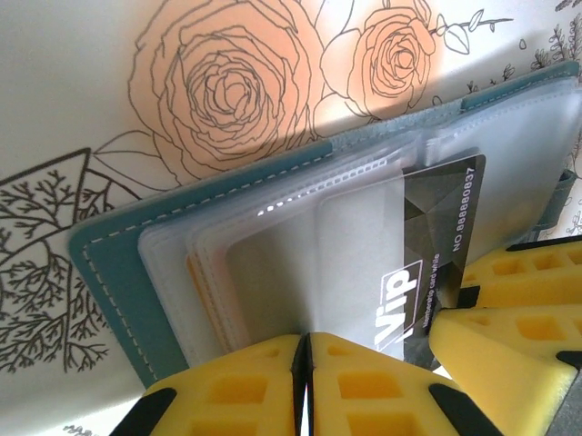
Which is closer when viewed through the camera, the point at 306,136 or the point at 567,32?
the point at 306,136

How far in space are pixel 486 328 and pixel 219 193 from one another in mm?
85

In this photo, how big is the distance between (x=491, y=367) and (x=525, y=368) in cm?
1.0

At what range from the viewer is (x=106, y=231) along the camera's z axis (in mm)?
67

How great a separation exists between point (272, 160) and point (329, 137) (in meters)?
0.016

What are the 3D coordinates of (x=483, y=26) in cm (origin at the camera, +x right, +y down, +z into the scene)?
(5.2, -5.3, 9.6)

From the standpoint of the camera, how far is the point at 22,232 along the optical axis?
0.198 ft

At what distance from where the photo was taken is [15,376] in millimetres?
69

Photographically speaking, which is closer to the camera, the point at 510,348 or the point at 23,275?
the point at 23,275

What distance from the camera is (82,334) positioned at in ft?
0.239

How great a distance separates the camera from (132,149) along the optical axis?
0.210 ft

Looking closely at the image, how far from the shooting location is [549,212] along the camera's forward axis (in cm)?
14.2

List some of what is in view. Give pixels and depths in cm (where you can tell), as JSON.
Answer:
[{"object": "clear sleeve", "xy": [273, 273]}, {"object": "card holder", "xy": [108, 263], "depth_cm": 6.9}]

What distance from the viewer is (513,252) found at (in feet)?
0.429

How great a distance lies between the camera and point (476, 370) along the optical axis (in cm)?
10.2

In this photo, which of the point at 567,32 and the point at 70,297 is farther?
the point at 567,32

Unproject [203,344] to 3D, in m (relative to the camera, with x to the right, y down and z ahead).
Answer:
(-0.021, 0.029, 0.081)

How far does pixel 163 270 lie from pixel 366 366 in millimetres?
45
